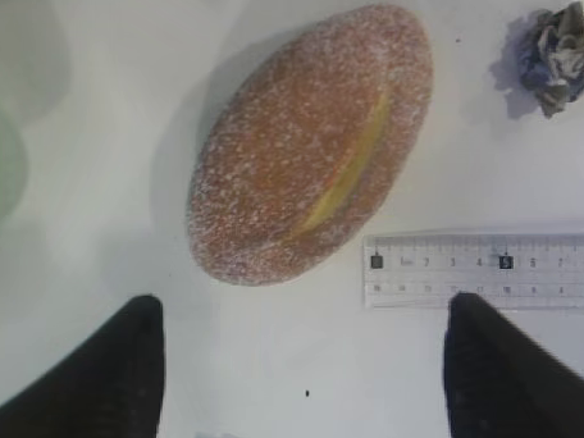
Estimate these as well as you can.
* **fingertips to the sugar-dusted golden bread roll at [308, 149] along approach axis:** 81 millimetres
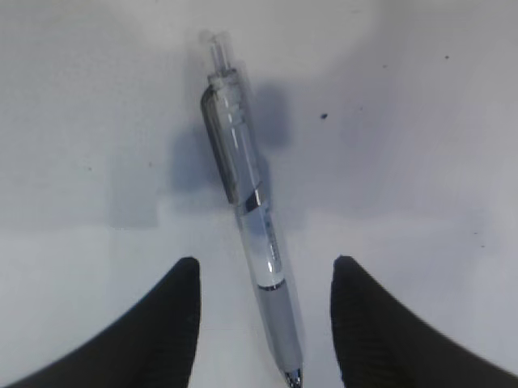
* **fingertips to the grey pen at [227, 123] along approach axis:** 37 millimetres
